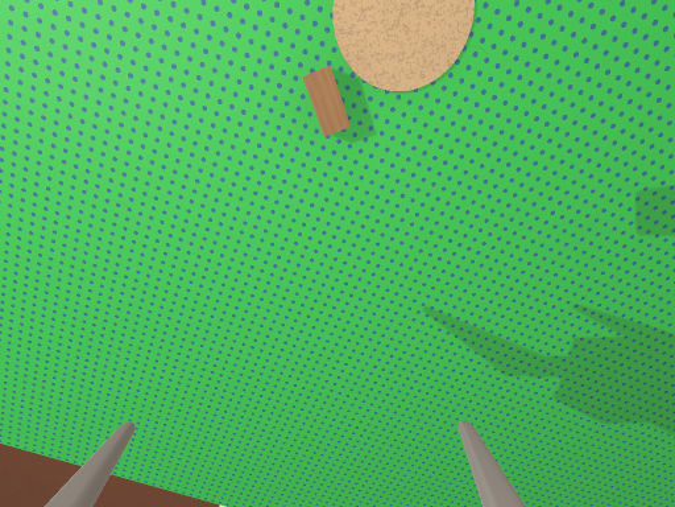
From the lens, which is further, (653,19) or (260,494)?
(260,494)

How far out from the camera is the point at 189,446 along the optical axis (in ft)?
1.30

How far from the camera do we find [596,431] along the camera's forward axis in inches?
14.90

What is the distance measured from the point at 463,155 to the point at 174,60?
0.21m

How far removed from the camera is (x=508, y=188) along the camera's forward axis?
280mm

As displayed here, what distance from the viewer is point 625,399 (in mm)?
361

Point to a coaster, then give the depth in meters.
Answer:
(401, 38), 0.239 meters

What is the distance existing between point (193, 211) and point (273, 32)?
14.2cm

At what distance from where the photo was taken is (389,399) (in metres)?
0.36

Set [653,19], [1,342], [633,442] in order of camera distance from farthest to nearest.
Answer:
1. [633,442]
2. [1,342]
3. [653,19]

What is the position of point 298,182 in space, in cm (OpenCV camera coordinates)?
(-3.0, -5.4, 28.1)

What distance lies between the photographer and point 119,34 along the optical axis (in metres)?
0.24

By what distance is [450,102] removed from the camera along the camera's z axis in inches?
10.12

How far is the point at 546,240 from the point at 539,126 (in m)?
0.09

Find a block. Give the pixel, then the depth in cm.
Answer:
[326, 101], 23.3 cm

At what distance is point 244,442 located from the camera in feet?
1.28

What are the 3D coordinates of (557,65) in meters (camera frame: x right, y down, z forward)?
(0.148, -0.126, 0.247)

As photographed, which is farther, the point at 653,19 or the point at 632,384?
the point at 632,384

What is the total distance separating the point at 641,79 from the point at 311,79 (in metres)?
0.22
